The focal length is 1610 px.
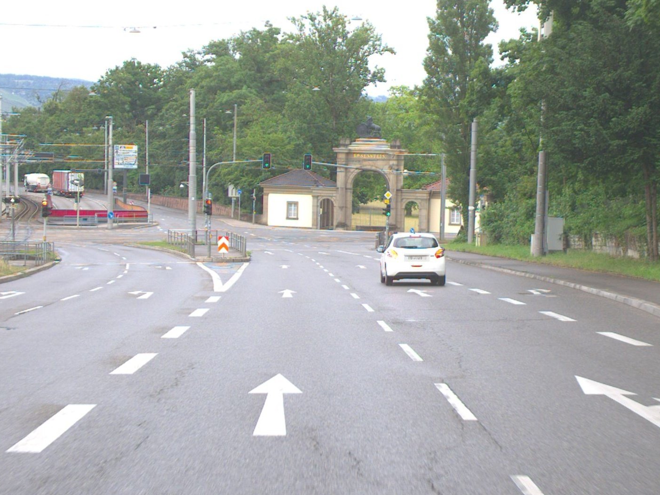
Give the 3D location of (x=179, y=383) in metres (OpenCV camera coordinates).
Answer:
(-1.55, 1.39, 16.56)

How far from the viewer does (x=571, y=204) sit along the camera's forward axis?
7820 cm

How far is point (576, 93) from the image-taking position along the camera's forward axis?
5190 cm

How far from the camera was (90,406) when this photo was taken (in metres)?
14.6

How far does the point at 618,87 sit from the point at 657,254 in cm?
852

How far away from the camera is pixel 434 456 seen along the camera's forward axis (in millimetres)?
11279

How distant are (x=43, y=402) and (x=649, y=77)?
125 ft

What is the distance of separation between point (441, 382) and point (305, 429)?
161 inches

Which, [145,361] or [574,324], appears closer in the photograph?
[145,361]

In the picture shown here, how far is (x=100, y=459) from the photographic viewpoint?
11.0 meters

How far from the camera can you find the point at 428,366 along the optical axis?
742 inches

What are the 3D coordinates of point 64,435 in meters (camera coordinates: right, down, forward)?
(-2.03, 1.42, 12.32)

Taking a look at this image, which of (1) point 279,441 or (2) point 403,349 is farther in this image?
(2) point 403,349

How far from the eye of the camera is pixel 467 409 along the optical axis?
47.2ft

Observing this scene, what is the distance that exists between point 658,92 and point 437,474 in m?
40.8

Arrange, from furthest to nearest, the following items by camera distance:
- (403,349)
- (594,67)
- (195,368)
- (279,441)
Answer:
(594,67) → (403,349) → (195,368) → (279,441)

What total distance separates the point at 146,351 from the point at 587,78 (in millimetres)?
31504

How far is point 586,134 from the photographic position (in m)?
49.4

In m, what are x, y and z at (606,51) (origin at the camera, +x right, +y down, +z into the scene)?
(8.62, -6.05, 50.21)

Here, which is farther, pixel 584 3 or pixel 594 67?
pixel 584 3

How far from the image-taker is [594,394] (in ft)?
51.6

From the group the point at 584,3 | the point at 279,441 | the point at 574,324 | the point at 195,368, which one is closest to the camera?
the point at 279,441

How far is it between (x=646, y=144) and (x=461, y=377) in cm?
3436
